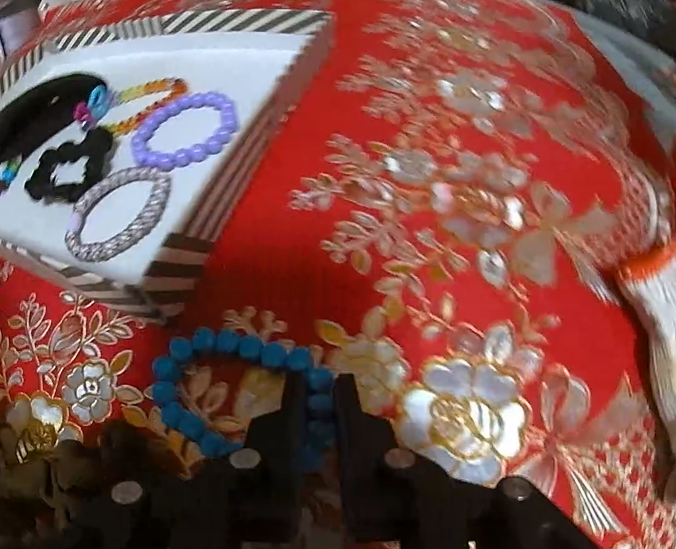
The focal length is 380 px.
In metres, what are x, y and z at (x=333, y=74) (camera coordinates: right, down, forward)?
(-0.001, -0.137, 0.237)

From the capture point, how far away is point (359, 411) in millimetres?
101

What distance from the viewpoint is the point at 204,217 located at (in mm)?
141

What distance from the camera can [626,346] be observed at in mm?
136

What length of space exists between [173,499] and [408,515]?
49 millimetres

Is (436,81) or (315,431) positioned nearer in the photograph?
(315,431)

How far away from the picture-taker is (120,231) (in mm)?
164

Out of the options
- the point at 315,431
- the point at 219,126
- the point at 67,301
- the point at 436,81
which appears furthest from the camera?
the point at 436,81

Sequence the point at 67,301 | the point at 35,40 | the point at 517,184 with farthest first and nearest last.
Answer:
the point at 35,40 > the point at 517,184 > the point at 67,301

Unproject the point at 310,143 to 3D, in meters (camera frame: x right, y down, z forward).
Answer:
(-0.014, -0.071, 0.198)

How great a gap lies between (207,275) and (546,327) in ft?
0.478

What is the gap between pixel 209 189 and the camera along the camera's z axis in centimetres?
13.9

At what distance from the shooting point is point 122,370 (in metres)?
0.132

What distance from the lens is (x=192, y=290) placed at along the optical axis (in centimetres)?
14.7

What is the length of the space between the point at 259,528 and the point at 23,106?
30.0 centimetres

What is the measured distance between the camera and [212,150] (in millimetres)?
190

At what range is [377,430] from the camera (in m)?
0.093

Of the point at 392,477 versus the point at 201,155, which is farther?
the point at 201,155

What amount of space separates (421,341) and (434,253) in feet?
0.134

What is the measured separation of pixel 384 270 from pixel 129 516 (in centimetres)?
12.7

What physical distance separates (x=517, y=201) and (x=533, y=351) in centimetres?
8.0

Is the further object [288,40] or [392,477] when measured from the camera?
[288,40]

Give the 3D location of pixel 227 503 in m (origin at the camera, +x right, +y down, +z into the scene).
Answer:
(-0.021, 0.044, 0.062)
